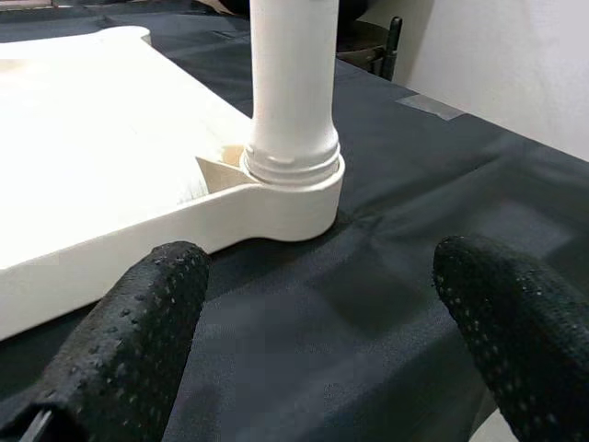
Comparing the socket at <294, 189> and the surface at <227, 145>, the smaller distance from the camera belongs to the socket at <294, 189>.
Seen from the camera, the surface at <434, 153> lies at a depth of 33.7 cm.
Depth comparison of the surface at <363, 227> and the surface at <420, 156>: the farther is the surface at <420, 156>.
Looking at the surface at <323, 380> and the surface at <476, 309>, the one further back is the surface at <323, 380>.
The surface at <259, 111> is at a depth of 22.0 cm.
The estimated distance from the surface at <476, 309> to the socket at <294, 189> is 15.1 cm.
